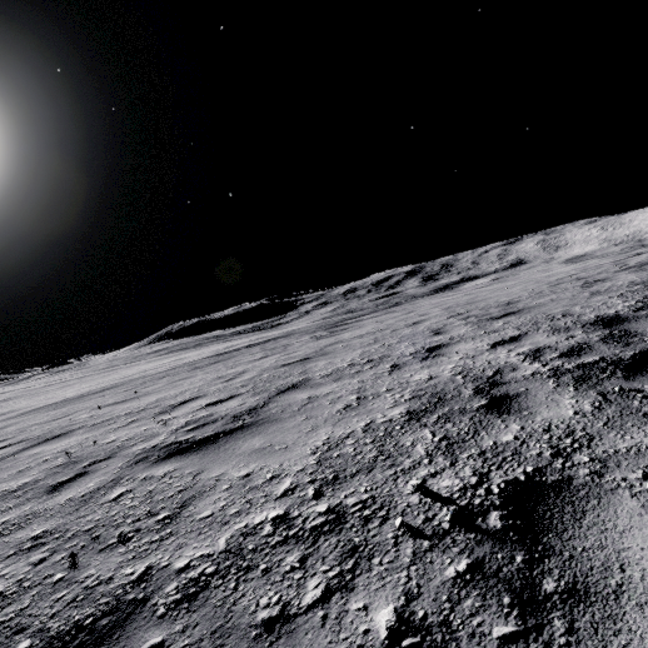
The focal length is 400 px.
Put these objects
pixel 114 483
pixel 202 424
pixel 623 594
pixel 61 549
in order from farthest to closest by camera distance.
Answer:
pixel 202 424 → pixel 114 483 → pixel 61 549 → pixel 623 594

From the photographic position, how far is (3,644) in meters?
1.91

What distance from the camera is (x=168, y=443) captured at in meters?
4.42

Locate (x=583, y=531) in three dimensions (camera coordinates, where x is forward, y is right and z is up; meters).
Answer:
(1.75, 1.07, -0.86)

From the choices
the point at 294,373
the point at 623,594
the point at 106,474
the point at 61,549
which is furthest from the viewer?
the point at 294,373

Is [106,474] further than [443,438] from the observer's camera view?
Yes

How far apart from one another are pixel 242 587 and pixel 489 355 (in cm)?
376

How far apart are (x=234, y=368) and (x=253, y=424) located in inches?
227

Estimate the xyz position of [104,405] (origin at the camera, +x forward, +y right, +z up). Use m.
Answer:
(8.94, -4.97, -1.86)

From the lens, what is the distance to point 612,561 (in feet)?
5.15

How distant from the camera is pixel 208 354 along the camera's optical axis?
20.1 m

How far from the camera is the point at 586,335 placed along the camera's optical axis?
459cm

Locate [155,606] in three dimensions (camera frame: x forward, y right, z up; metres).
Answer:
(1.92, -0.80, -1.33)

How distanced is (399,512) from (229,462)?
5.75ft

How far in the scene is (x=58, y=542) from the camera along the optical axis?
2.78m

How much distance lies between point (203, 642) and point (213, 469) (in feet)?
5.81

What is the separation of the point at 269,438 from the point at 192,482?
2.61 feet

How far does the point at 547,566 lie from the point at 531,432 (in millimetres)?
1180

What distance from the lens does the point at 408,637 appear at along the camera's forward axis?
146cm

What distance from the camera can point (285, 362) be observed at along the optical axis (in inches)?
337

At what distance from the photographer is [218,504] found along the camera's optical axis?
2748 mm

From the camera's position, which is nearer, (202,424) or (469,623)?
(469,623)

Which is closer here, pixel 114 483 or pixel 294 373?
pixel 114 483
